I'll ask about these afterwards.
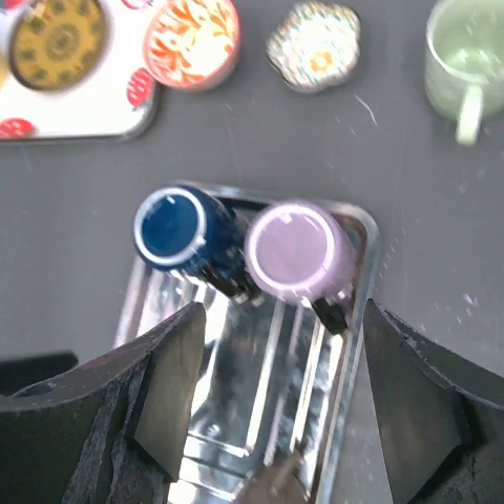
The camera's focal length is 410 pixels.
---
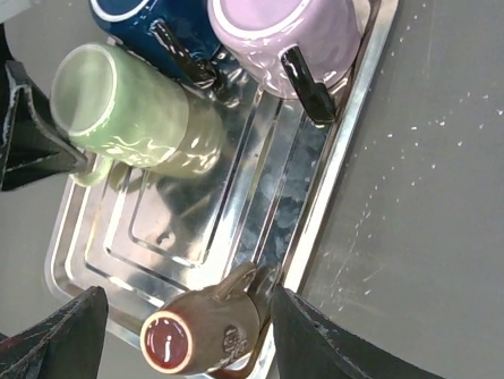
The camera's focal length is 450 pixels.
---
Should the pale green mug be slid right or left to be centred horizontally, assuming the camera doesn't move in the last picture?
Right

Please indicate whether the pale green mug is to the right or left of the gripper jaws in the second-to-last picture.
Right

